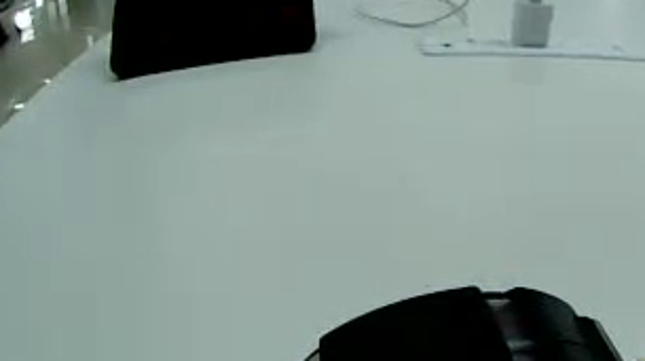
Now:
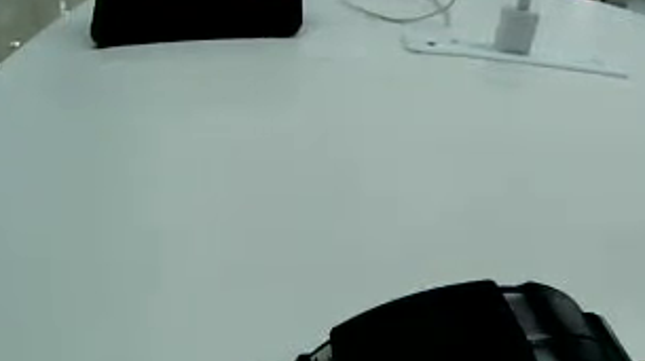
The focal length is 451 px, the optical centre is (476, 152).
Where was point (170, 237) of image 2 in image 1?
[191, 259]
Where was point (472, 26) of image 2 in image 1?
[488, 24]
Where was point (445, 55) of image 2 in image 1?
[462, 56]
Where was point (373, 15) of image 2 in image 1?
[390, 22]
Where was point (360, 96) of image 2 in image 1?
[379, 103]
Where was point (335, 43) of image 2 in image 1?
[351, 53]
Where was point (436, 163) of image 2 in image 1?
[457, 164]
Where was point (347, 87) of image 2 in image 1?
[366, 96]
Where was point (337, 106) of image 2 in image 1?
[355, 116]
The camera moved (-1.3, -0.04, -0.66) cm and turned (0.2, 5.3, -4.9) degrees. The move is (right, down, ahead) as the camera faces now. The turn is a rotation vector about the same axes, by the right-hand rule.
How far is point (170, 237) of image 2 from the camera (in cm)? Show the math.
In image 1: (191, 259)
Lens distortion: too large to triangulate
Depth by eye ≈ 17.5 cm
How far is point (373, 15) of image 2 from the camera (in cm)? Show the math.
In image 1: (390, 22)
Lens distortion: too large to triangulate
Depth by eye ≈ 54.7 cm
